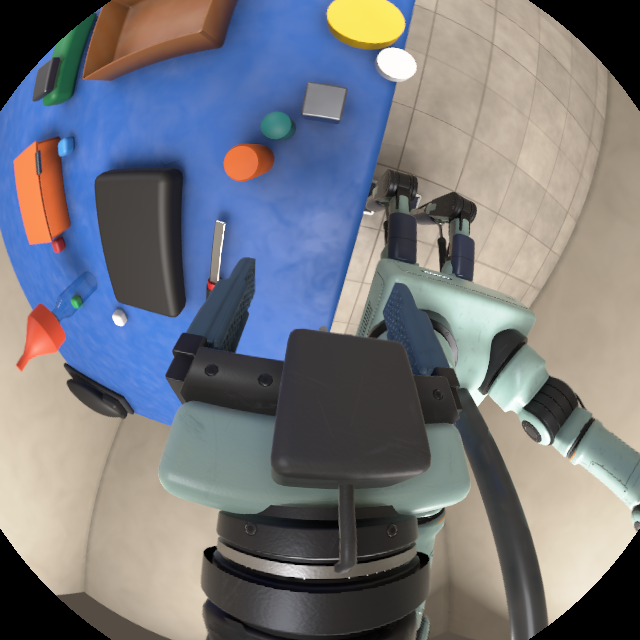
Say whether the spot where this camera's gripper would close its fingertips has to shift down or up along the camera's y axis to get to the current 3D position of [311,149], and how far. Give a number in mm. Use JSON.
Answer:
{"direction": "up", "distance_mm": 156}

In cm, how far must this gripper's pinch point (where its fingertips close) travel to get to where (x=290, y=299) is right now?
17.9

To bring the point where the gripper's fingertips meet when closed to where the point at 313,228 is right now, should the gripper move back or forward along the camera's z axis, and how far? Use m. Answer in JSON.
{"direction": "forward", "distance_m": 0.102}

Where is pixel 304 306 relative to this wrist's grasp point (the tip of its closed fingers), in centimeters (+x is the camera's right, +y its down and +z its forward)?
(-2.5, 0.3, 18.1)

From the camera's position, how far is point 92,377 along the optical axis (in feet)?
1.966

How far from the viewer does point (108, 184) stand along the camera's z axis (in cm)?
15.8

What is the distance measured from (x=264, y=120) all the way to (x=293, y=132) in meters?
0.038

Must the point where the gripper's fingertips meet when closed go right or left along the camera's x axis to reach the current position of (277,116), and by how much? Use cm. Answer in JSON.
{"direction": "left", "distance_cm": 4.0}

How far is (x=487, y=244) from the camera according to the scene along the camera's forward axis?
0.975 m

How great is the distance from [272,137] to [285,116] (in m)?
0.024

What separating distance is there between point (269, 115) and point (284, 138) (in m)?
0.031

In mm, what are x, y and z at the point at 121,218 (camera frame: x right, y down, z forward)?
(-247, -126, 191)

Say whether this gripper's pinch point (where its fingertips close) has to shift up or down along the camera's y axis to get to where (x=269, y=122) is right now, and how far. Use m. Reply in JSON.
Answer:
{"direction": "up", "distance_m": 0.150}

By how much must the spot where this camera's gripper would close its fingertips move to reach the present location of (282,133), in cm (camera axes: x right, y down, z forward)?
(-3.6, -14.2, -0.1)

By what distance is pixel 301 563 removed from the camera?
28 mm

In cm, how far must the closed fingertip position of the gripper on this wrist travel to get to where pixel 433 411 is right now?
11.0

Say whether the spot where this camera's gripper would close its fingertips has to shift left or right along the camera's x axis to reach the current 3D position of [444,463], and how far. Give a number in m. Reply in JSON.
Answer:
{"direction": "right", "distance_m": 0.035}

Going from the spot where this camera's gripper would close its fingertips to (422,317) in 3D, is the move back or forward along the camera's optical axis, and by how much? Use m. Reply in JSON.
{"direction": "back", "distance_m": 0.032}

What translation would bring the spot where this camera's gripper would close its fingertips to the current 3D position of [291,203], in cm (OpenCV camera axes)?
(-3.5, -10.9, 8.1)

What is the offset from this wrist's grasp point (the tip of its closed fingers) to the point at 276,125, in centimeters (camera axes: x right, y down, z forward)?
(-4.1, -14.7, -0.9)
